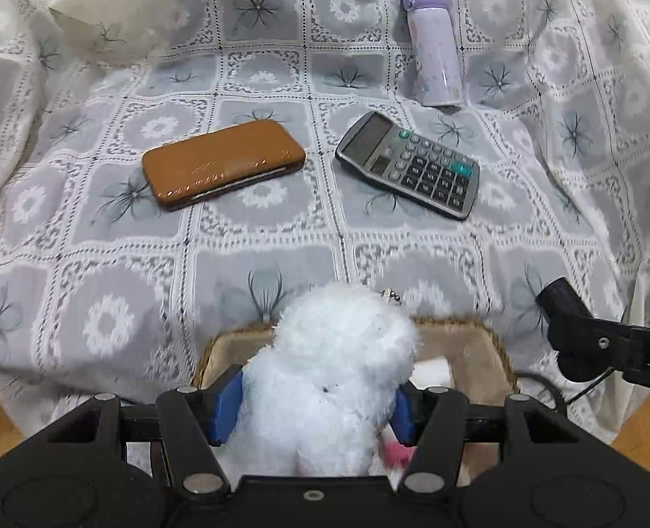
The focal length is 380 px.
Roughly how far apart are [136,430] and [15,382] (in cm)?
26.3

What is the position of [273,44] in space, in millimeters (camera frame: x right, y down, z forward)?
(-73, -323, 473)

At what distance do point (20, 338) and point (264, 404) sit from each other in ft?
0.81

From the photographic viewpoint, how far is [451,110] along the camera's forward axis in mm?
497

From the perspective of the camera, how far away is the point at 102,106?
0.40 m

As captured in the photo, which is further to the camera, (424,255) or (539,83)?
(539,83)

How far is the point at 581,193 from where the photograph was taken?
1.306 feet

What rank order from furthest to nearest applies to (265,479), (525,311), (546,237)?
(546,237) → (525,311) → (265,479)

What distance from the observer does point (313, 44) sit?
46.7 centimetres

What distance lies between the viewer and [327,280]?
279 mm

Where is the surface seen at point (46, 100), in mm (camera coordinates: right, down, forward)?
(-396, -243, 384)

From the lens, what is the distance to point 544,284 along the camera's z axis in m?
0.31

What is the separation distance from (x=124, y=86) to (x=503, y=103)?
568 millimetres

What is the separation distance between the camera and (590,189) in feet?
1.30

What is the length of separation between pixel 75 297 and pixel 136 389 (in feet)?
0.29

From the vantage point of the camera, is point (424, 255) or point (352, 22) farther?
point (352, 22)

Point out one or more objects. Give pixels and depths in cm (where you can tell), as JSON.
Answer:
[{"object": "grey calculator", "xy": [407, 165], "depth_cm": 37.2}, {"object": "lace cloth", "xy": [261, 258]}, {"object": "lilac bottle", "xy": [432, 45], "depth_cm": 44.3}, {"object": "white fluffy toy", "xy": [332, 374], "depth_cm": 11.7}, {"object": "woven basket", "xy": [488, 344], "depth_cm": 28.2}, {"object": "brown case", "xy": [223, 163], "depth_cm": 33.0}]

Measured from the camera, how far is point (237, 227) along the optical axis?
30.2cm
